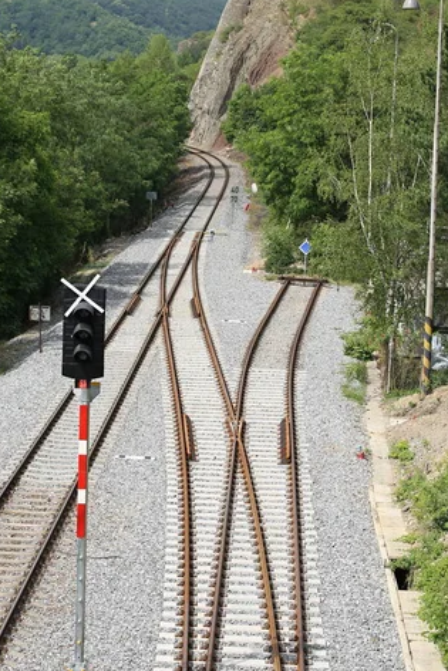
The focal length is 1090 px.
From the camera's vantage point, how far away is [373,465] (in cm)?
2144

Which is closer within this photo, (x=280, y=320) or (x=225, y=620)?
(x=225, y=620)

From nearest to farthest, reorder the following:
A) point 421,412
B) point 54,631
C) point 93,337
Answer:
point 93,337 < point 54,631 < point 421,412

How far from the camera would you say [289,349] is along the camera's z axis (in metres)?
30.2

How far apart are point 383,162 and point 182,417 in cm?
1075

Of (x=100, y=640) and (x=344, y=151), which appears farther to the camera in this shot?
(x=344, y=151)

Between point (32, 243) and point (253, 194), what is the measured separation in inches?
1297

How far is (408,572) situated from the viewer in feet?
54.3

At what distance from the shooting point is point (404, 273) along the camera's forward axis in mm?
26582

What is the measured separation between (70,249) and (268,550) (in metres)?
27.2

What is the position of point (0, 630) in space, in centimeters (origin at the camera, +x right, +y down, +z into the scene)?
(-279, 369, 1375)

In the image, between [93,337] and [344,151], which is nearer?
[93,337]

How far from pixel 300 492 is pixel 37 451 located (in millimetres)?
5344

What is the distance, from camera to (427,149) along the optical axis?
88.8 ft

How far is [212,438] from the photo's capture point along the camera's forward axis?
2226 cm

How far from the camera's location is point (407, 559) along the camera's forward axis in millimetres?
16663

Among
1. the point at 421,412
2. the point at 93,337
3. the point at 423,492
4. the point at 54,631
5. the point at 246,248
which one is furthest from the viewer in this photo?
the point at 246,248

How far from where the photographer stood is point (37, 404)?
963 inches

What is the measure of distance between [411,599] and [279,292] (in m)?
23.4

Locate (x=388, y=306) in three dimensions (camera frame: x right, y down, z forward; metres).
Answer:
(4.12, -0.73, 27.09)

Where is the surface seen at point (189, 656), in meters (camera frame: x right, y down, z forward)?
(-0.41, 3.91, 13.38)

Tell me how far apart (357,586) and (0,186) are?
2115cm

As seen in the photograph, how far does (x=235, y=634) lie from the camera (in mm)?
14126
